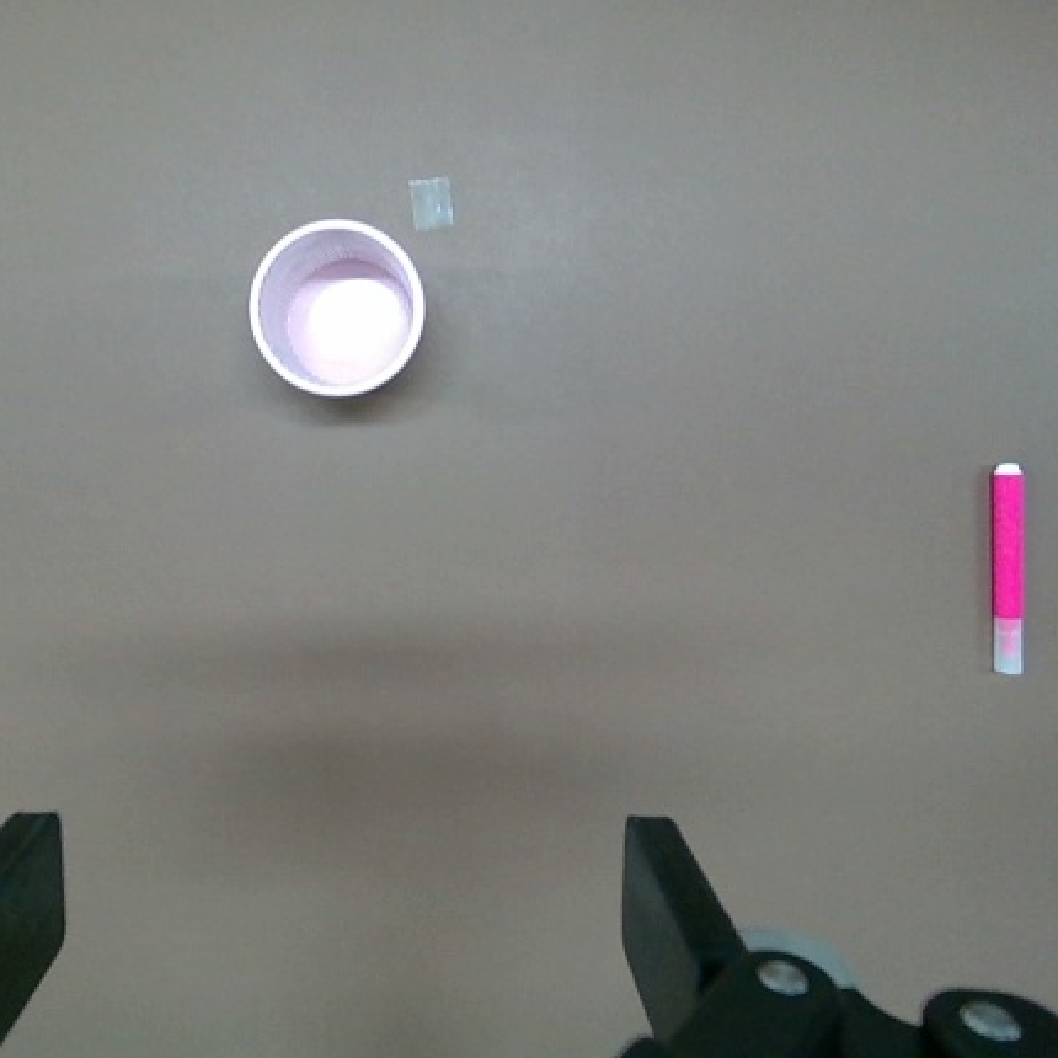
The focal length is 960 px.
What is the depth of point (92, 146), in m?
0.577
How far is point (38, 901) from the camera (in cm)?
14.1
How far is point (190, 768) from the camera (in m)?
0.609
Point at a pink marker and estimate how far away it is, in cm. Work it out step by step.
Position in the image: (1007, 478)
Edge pixels: (1007, 463), (1007, 672)
Size in the image = 672 − 463 = 209 px
Real size ≈ 13.2 cm
Depth = focal length × real size ÷ size in the image = 960 × 13.2 ÷ 209 = 60.6 cm
